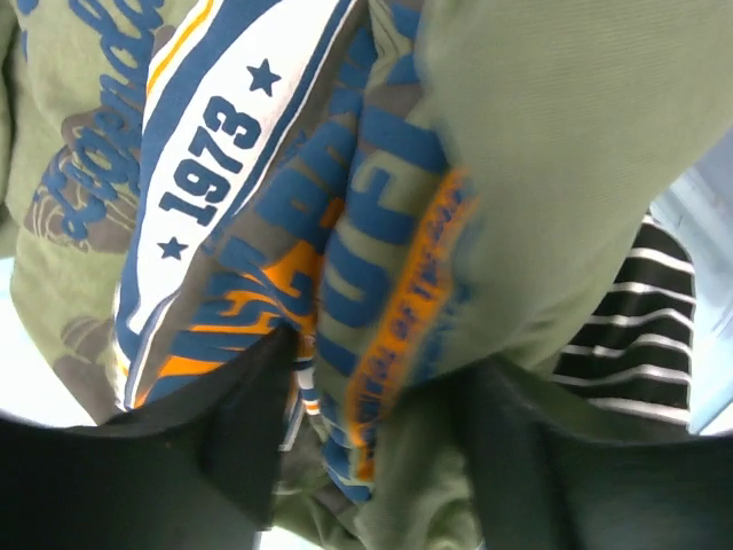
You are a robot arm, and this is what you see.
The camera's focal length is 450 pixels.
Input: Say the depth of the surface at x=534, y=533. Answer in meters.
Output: Around 0.074 m.
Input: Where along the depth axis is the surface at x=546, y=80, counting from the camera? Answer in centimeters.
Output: Somewhere near 7.1 cm.
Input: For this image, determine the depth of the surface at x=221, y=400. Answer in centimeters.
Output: Depth: 8.4 cm.
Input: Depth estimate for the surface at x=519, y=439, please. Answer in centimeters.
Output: The camera is 7.9 cm from the surface at x=519, y=439.
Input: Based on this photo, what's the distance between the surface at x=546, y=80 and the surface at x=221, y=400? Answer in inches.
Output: Somewhere around 3.1 in.
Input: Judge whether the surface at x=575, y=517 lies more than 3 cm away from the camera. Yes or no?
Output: yes
